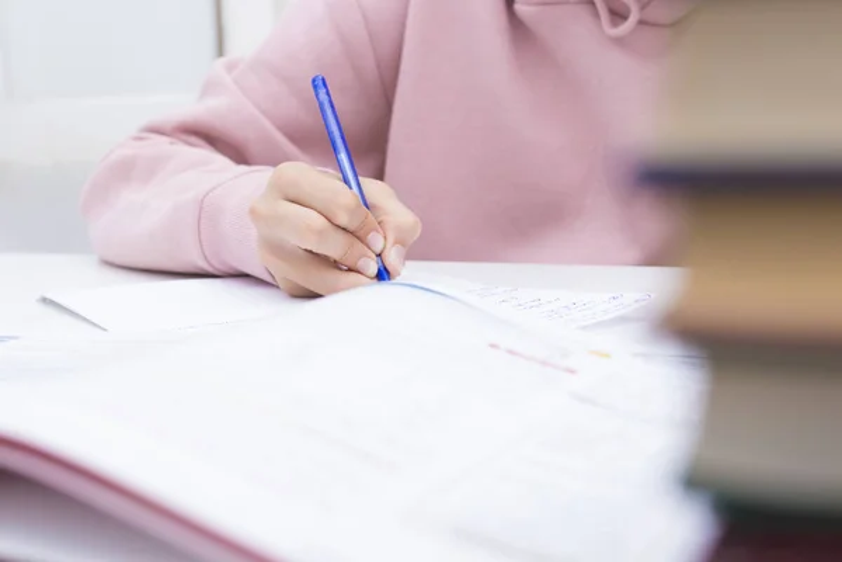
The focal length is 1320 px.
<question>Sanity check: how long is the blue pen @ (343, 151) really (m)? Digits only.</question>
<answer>0.132</answer>
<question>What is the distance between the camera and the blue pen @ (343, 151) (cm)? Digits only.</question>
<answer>80.4</answer>
